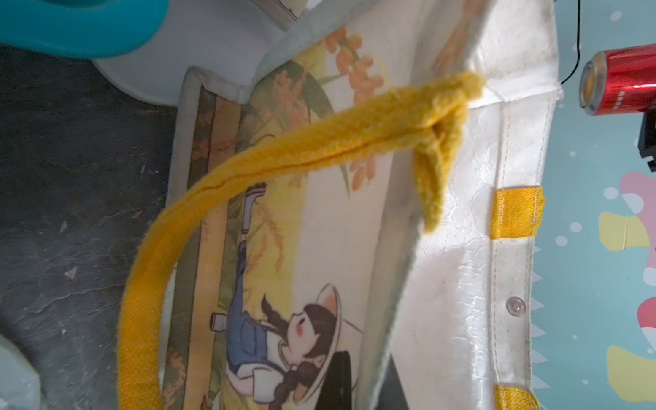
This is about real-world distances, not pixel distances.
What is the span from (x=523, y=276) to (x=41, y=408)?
31.0 cm

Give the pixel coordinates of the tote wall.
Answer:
[445,312]

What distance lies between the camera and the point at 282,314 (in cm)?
14.7

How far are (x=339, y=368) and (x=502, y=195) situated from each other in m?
0.196

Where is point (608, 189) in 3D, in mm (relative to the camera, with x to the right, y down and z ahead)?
(539, -27, 481)

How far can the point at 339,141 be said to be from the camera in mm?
82

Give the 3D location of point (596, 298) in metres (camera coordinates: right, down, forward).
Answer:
(0.545, 0.179, 0.511)

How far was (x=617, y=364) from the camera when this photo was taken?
499mm

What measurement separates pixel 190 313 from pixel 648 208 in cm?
71.7

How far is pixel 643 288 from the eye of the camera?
46.0cm

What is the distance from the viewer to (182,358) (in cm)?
19.4

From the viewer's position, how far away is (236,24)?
24.7 centimetres

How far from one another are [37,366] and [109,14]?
0.169 metres

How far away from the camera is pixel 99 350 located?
0.182m

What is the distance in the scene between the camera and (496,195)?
0.700ft

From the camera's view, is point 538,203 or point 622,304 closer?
point 538,203

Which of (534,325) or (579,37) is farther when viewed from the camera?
(534,325)
